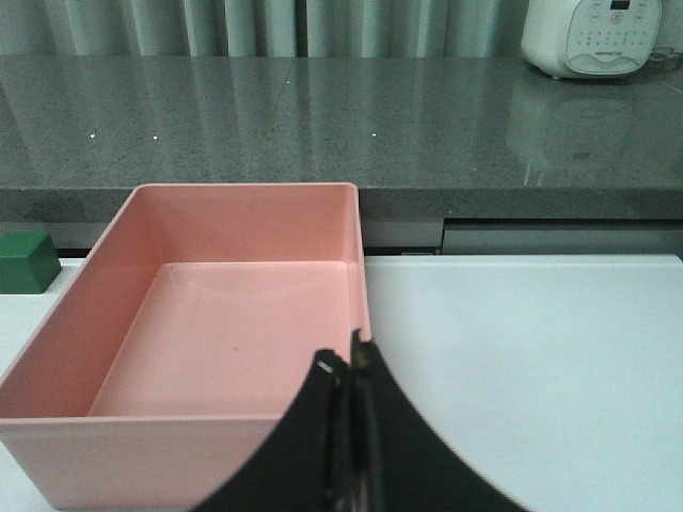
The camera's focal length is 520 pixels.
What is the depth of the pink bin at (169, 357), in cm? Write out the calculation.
Actual span: about 36.7 cm
Edges: (34, 480), (333, 183)
Span in pixels = sqrt((333 - 34)^2 + (480 - 183)^2) = 421 px
Distance = focal length * actual span / span in pixels = 520 * 36.7 / 421 = 45.3 cm
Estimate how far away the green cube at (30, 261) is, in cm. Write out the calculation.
Actual span: about 6.5 cm
Edges: (30, 233), (30, 292)
Span in pixels = 292 - 233 = 59 px
Distance = focal length * actual span / span in pixels = 520 * 6.5 / 59 = 57.3 cm
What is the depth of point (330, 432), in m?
0.080
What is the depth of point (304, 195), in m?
0.572
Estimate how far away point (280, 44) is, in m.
1.113
